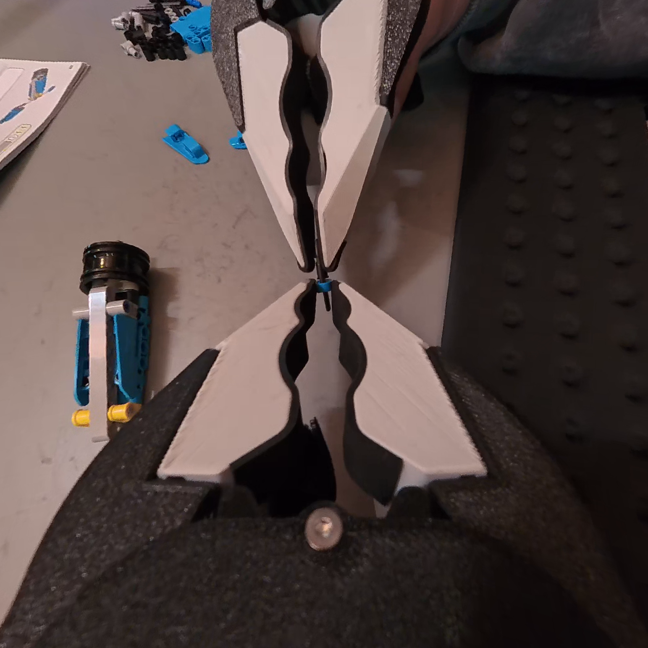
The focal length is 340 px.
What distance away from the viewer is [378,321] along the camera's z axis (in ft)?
0.339

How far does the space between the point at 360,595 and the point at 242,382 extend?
0.049 meters

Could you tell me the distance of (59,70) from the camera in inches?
10.51

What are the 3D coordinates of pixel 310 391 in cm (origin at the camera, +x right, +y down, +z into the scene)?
(-0.7, 3.3, 16.6)

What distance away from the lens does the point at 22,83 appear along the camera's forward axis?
0.870 feet

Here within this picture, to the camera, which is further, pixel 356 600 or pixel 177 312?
pixel 177 312

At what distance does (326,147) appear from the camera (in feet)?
0.423

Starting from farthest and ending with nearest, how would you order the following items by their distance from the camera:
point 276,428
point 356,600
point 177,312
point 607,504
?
point 177,312 → point 607,504 → point 276,428 → point 356,600

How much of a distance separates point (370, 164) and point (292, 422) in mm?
104

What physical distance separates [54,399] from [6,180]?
0.168 m

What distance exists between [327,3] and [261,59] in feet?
0.118

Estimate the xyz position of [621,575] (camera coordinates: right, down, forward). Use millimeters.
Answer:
(100, 84, 116)

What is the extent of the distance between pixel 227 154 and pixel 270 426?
0.701 feet

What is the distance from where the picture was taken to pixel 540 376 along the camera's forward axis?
0.141 metres

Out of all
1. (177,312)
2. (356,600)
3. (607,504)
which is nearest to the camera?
(356,600)

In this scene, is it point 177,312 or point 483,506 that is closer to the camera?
point 483,506

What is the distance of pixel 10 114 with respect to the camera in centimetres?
25.1

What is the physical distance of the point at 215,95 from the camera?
250 mm

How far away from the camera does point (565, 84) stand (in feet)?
0.675

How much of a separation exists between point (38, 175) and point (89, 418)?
18.7 centimetres

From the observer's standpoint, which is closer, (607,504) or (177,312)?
(607,504)

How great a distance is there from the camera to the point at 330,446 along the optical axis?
0.156 metres

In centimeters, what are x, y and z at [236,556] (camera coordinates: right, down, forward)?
(-1.3, 3.3, 5.0)
